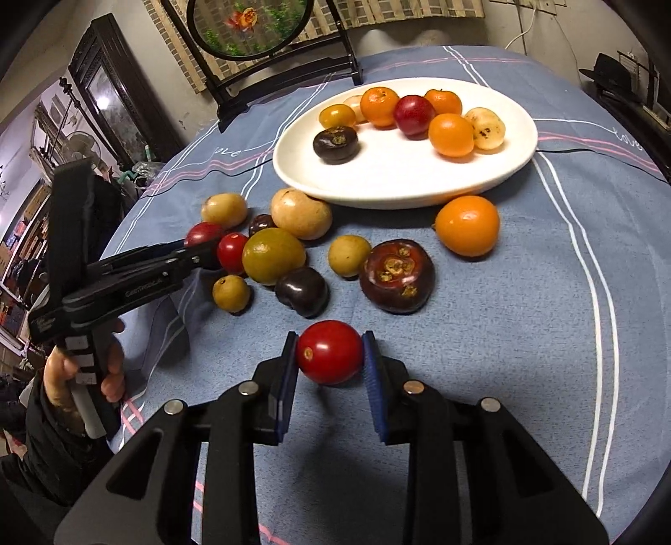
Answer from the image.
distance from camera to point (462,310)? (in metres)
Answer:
0.124 m
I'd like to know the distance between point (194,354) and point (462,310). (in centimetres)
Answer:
18.1 cm
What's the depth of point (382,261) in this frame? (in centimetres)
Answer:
13.6 cm
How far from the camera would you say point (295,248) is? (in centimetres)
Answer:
16.4 cm
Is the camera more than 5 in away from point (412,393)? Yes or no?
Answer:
no
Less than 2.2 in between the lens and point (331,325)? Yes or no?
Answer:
no
